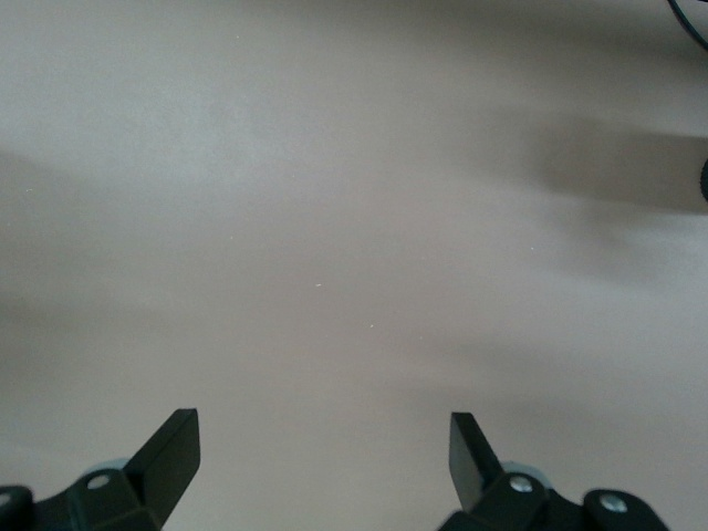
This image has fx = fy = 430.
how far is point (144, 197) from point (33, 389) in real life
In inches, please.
12.4
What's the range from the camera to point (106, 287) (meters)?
0.572
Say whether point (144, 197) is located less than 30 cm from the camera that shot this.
No
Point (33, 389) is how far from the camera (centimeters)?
59.1
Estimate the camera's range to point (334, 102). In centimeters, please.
53.8
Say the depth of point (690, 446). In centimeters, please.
57.7
